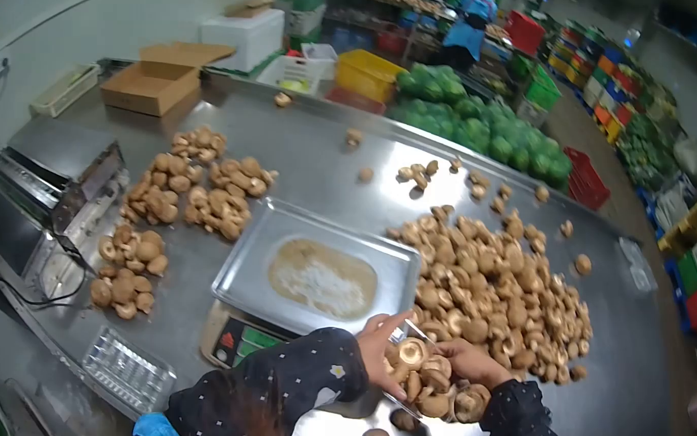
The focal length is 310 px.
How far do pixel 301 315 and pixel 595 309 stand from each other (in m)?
0.92

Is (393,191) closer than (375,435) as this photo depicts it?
No

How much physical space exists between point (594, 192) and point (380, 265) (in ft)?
8.92

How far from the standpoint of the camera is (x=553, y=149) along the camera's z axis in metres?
1.85

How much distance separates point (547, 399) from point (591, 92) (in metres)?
8.34

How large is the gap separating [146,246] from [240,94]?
75.7 cm

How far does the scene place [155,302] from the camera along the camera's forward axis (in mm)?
547

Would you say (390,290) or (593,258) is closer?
(390,290)

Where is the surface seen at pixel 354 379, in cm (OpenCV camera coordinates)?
(0.6, 17.6, 31.0)

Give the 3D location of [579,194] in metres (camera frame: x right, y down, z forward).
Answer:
(1.957, -0.211, 2.126)

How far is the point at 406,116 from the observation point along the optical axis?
213.1 centimetres

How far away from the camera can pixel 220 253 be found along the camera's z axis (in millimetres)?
662

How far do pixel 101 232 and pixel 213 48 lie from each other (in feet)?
3.19

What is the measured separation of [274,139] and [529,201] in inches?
38.69

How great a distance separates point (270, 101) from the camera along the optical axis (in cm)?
109.5

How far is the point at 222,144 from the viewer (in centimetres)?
82.8

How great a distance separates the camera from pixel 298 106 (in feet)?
3.60

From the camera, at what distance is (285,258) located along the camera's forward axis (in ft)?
1.86

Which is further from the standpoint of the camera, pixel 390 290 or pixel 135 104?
pixel 135 104

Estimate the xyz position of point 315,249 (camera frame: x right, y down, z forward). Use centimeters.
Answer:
(-6.4, 6.1, 59.8)

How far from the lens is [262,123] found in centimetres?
105.8
